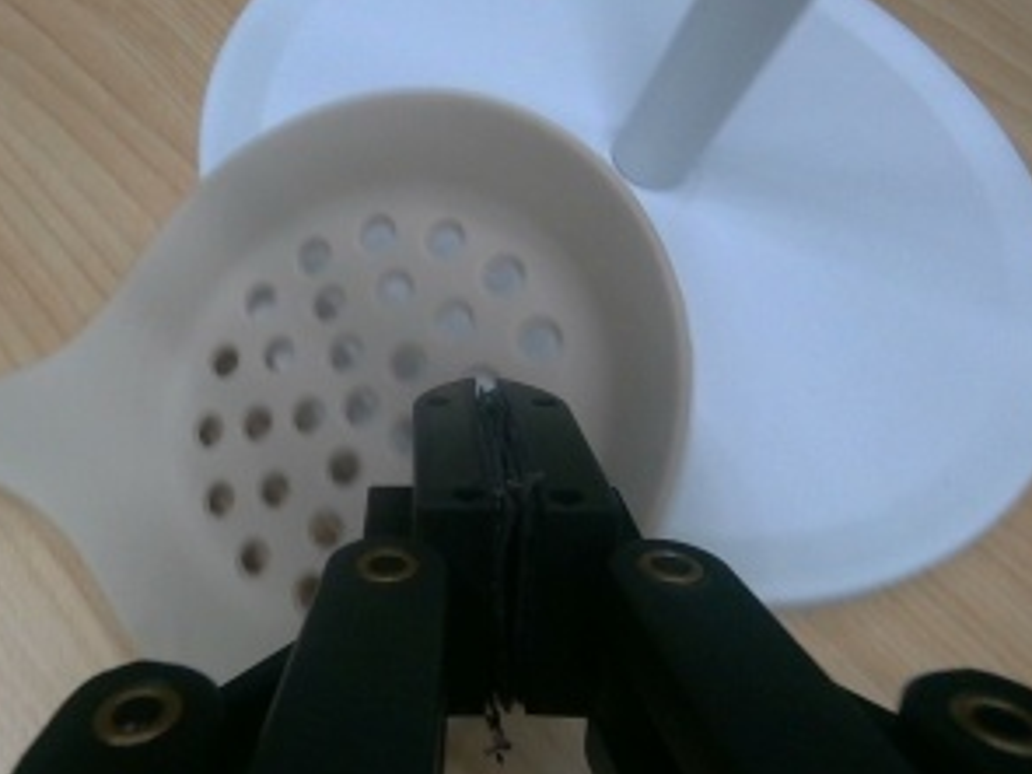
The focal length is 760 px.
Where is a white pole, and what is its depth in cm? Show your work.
Position in the image: (690, 82)
Edges: (669, 50), (738, 99)
Size in pixels = sqrt((738 - 669)^2 + (99 - 50)^2) = 85 px
Physical size: about 1.8 cm
Distance from the camera = focal length * physical size / size in pixels = 760 * 1.8 / 85 = 16.1 cm
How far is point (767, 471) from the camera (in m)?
0.153
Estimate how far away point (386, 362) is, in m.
0.120
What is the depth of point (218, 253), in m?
0.127
